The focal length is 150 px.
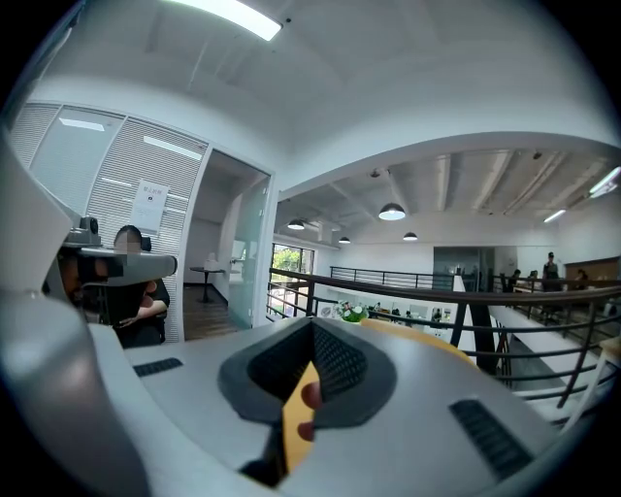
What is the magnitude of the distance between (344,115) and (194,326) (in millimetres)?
3325

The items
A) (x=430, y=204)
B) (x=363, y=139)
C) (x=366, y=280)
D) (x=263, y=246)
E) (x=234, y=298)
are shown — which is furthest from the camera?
(x=366, y=280)

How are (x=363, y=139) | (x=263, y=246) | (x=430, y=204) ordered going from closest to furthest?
(x=363, y=139)
(x=263, y=246)
(x=430, y=204)

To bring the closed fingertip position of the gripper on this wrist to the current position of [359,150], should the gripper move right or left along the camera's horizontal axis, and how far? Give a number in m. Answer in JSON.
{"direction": "right", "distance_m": 0.464}

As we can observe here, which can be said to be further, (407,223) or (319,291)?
(319,291)

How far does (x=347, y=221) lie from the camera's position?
21.168 feet

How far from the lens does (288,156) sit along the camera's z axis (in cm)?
201.8

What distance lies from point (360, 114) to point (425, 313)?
7303 millimetres

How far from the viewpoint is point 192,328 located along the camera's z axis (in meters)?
1.50

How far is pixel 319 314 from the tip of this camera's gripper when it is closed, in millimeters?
786

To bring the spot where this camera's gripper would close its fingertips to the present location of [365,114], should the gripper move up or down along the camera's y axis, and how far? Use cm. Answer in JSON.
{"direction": "up", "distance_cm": 143.4}

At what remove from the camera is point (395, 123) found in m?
0.94

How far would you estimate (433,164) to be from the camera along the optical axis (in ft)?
8.15

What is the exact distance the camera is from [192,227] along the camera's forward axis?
132.27 inches

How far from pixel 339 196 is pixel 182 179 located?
4116mm

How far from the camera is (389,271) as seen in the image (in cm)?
558.0

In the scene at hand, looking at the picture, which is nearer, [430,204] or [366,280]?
[430,204]

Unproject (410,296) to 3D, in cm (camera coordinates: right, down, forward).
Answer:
(68.2, 34.3, 84.6)

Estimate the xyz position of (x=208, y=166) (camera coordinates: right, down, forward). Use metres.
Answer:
(-2.393, -1.871, 2.788)

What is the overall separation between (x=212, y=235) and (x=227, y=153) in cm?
306.4

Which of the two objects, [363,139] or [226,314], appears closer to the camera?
[363,139]

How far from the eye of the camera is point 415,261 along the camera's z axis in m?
4.94

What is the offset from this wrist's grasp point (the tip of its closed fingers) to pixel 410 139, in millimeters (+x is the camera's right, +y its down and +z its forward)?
(788, -878, 742)

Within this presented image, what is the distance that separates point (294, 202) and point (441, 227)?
5.53m

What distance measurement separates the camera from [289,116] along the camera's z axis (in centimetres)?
199.3

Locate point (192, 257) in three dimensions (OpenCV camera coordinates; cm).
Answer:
(-318.8, 32.2, 335.4)

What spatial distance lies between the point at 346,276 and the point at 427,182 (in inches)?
200.50
